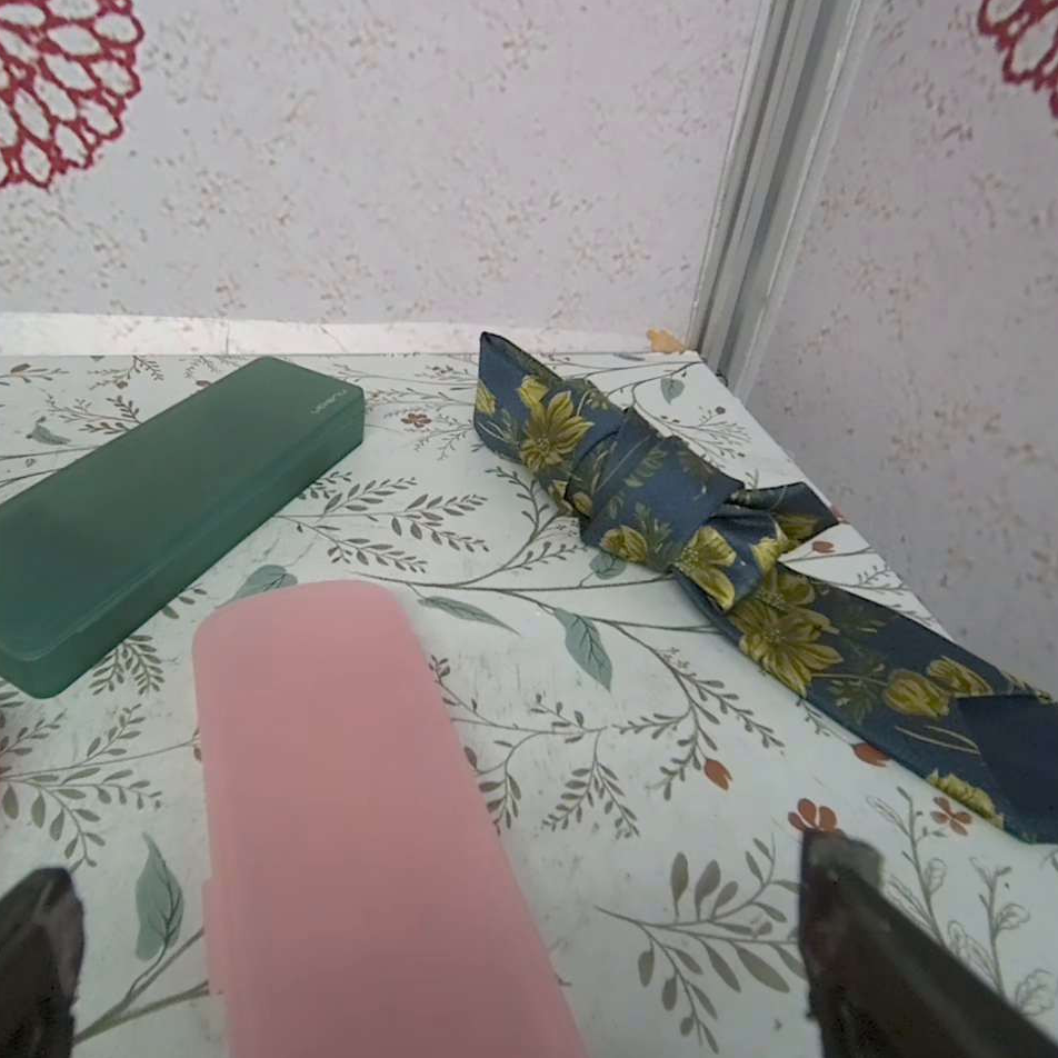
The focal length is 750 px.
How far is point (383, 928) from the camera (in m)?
0.188
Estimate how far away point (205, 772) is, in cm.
22.3
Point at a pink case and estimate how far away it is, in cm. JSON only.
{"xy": [409, 1056], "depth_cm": 16.7}
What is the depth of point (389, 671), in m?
0.253
